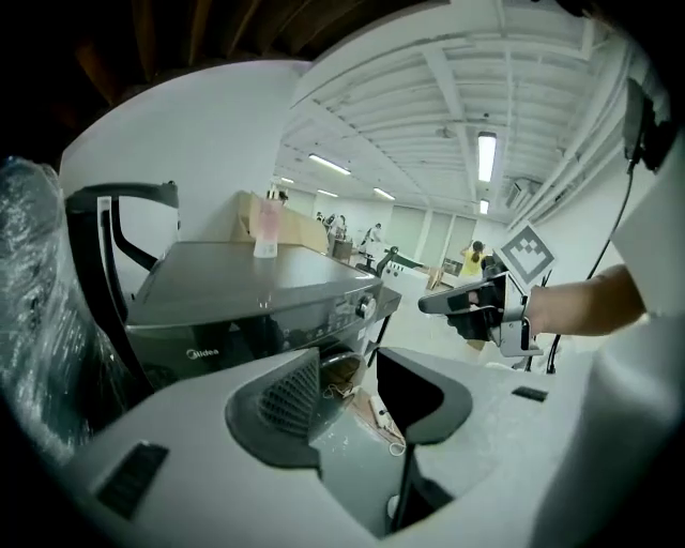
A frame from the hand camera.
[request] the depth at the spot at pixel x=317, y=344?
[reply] 0.33 meters.
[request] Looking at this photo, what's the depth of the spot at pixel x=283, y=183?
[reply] 4.84 meters.
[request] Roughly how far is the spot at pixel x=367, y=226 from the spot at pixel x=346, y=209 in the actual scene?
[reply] 0.96 meters.
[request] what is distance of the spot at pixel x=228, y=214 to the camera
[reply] 1.08 meters.
